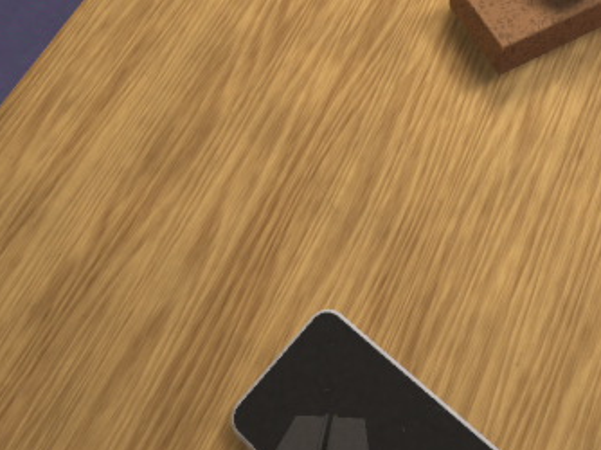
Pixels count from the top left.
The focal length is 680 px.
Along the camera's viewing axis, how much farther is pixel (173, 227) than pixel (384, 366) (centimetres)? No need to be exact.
6
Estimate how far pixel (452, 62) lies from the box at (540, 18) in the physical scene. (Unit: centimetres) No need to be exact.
6
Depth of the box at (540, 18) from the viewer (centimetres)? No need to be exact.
38
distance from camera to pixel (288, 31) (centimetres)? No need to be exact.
45
